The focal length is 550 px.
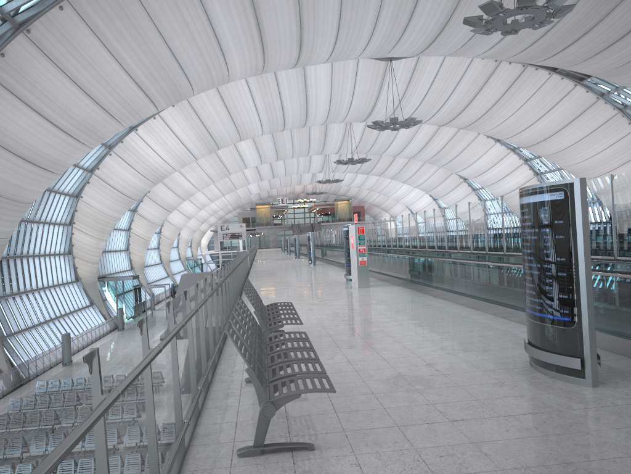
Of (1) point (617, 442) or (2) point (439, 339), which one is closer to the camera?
(1) point (617, 442)

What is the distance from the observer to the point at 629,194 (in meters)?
8.14

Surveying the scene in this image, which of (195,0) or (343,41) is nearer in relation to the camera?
(195,0)

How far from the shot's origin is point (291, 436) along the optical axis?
4.12m

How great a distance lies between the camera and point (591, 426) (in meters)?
3.95

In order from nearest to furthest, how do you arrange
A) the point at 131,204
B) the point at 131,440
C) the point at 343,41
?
1. the point at 131,440
2. the point at 343,41
3. the point at 131,204

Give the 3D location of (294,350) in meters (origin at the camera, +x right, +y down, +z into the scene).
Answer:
(-0.19, 1.04, 4.99)

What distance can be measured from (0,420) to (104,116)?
2768cm

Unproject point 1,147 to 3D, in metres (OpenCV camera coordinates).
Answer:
(-13.91, -3.95, 24.21)

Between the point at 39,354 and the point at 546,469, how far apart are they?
31.9 m

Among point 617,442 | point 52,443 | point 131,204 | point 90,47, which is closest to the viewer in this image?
point 52,443

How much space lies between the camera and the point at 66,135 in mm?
26087

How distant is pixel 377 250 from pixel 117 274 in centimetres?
3922

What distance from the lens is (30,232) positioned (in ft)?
114

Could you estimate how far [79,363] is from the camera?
212 cm

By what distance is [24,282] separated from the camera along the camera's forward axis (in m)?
34.6

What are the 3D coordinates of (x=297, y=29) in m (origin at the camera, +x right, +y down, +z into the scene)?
(-0.85, -9.99, 26.33)

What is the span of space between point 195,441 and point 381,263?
14.5 metres

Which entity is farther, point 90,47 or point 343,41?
point 343,41

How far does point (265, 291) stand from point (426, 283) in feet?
16.9

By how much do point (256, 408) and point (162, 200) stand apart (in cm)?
5916

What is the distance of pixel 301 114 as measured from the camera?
4515cm

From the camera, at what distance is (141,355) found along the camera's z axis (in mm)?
3180
